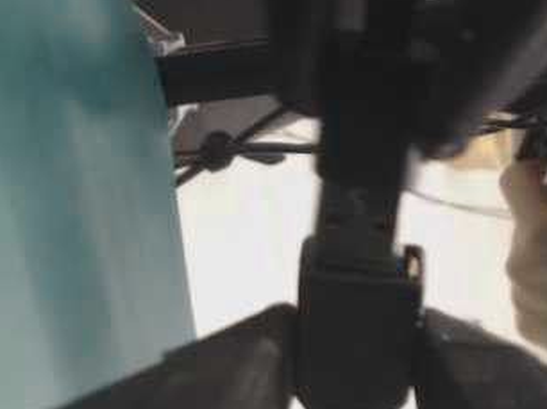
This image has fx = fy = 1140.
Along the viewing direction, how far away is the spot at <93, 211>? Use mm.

437 mm

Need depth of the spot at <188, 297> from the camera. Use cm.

51 cm

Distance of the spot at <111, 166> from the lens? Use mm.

455 mm

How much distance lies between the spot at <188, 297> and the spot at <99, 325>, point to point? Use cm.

8 cm

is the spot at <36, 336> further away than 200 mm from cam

yes

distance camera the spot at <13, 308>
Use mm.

379 mm

